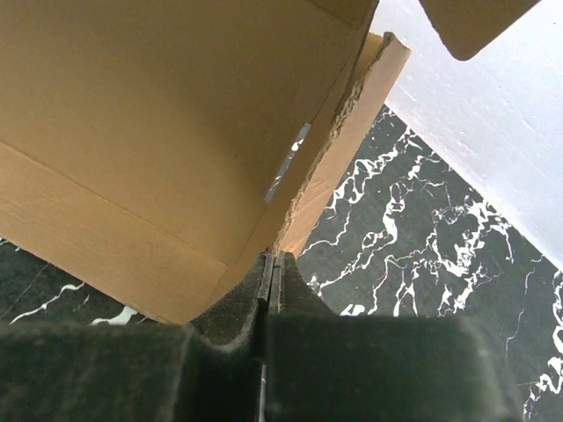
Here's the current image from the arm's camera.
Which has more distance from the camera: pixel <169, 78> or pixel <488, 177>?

Pixel <488, 177> is more distant.

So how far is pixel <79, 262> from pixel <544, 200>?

My estimate is 0.497 metres.

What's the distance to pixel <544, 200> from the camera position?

I'd say 0.451 metres.

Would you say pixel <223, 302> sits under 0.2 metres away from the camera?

yes

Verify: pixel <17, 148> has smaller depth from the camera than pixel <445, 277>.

yes

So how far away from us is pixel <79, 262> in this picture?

It's 0.246 metres away.

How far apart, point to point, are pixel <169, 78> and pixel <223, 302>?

Roughly 0.157 metres.

